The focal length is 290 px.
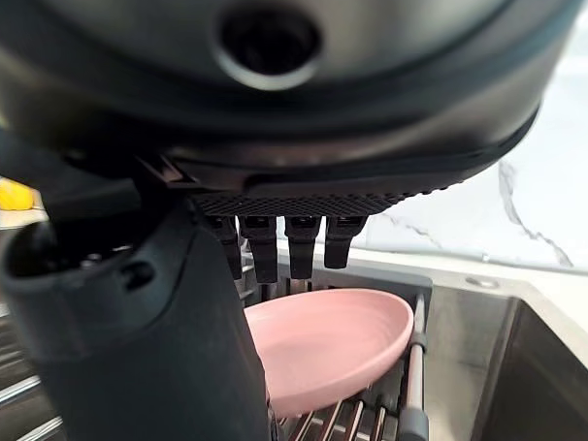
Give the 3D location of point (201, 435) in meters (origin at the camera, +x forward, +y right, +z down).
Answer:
(0.061, -0.020, 0.046)

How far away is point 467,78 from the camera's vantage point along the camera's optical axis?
4.8 centimetres

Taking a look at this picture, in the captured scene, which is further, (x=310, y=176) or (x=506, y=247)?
(x=506, y=247)

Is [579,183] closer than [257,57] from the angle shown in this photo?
No

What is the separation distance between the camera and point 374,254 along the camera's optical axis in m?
0.402

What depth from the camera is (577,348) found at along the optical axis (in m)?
0.179

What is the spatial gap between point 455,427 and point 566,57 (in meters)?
0.446

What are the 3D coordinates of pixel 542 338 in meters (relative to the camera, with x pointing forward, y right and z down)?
(0.218, 0.190, 0.091)

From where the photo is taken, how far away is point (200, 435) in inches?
2.38

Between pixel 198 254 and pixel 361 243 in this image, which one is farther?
pixel 361 243

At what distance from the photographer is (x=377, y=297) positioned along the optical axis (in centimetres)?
27.7

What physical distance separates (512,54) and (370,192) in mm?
35

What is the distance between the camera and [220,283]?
6.7 cm

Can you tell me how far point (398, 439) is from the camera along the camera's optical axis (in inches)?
5.07

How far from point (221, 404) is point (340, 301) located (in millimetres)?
251

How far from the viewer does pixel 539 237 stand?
38.4 centimetres

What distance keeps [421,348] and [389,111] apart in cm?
18.1
